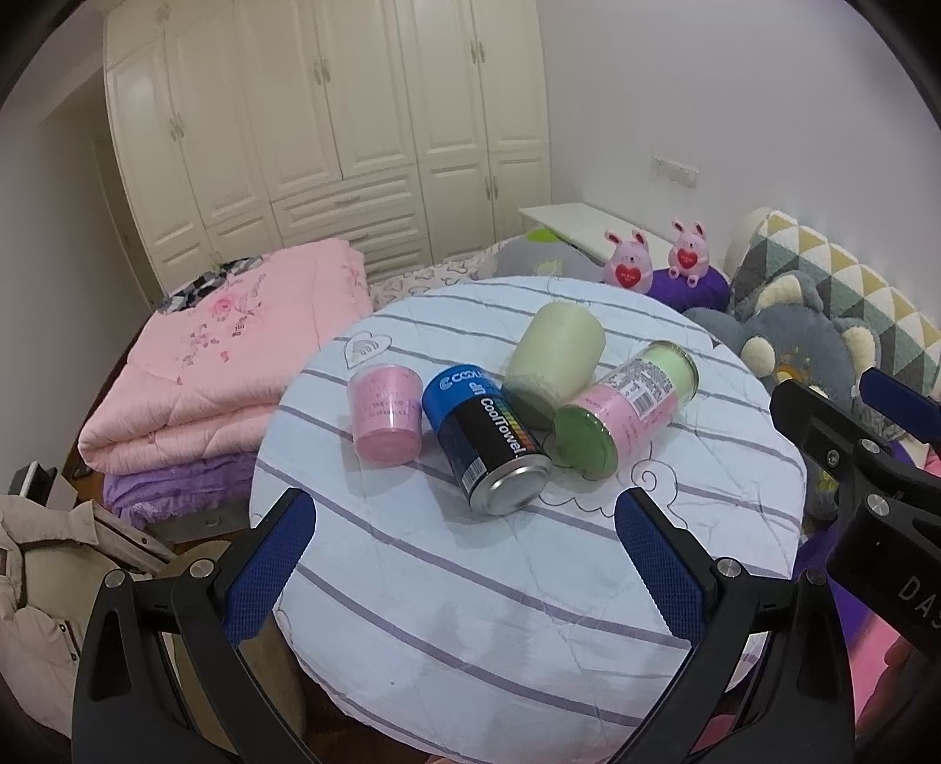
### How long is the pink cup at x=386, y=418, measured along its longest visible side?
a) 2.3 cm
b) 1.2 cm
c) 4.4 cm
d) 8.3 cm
d) 8.3 cm

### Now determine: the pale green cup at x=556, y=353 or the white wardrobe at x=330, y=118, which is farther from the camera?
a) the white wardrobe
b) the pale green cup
a) the white wardrobe

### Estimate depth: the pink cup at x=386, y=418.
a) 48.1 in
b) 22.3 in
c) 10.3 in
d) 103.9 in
c) 10.3 in

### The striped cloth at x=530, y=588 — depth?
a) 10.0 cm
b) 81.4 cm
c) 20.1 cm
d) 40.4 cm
c) 20.1 cm

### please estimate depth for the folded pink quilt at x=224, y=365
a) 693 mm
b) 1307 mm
a) 693 mm

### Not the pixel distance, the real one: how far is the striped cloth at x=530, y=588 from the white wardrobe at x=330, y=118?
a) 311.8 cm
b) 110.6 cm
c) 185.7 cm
c) 185.7 cm

